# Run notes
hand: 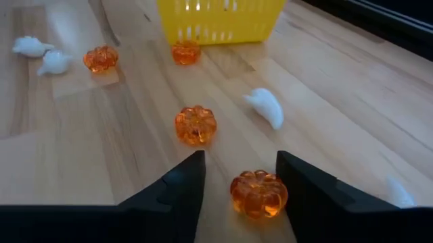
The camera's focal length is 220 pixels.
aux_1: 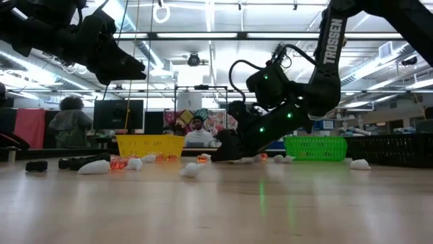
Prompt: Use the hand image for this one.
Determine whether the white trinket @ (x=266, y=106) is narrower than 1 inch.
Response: yes

